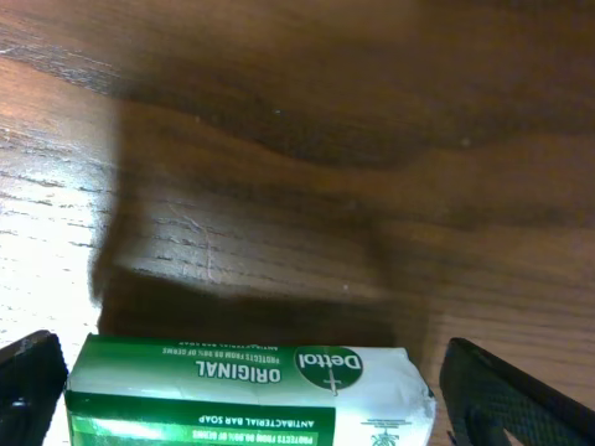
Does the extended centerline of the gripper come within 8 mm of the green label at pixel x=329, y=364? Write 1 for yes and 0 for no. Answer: 0
